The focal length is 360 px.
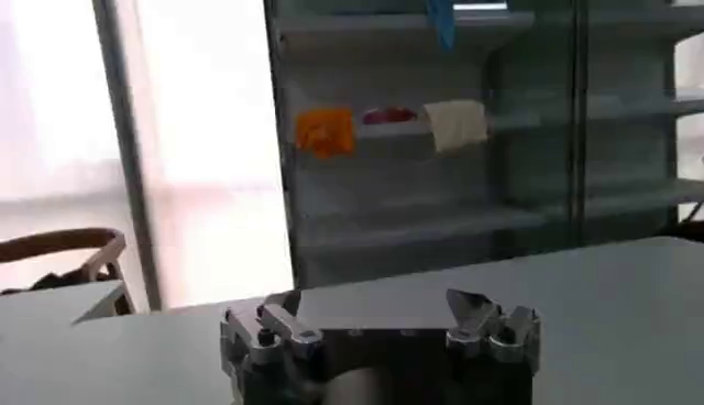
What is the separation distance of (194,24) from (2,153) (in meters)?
1.02

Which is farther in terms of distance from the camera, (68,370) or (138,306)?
(138,306)

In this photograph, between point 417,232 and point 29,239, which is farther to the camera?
point 29,239

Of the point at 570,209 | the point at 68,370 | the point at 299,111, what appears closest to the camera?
the point at 68,370

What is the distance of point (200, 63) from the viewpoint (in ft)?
5.31

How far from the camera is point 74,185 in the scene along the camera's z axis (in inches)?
65.10

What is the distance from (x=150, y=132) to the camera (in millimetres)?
1638

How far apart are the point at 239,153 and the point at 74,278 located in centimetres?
79.9

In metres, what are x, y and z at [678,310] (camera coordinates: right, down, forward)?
(0.440, 0.140, 0.488)

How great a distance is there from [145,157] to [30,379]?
4.588 feet

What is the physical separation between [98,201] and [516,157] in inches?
73.93

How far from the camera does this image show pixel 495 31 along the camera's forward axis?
1321 millimetres

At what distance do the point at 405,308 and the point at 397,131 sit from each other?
2.610 feet

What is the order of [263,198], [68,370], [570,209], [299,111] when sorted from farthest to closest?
[263,198] > [299,111] > [570,209] > [68,370]

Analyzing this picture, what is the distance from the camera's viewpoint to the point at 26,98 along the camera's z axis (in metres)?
1.57

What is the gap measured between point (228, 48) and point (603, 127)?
5.738 feet

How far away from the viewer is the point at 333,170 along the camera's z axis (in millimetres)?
1564

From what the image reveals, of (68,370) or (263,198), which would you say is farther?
(263,198)

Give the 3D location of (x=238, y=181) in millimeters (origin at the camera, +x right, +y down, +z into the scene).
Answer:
(-544, -123, 1715)

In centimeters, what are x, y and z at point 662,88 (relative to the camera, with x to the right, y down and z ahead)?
(142.0, -54.3, 165.2)

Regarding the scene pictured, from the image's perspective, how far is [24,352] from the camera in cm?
52.3

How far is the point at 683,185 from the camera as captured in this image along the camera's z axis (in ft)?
5.42

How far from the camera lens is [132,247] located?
1.71m
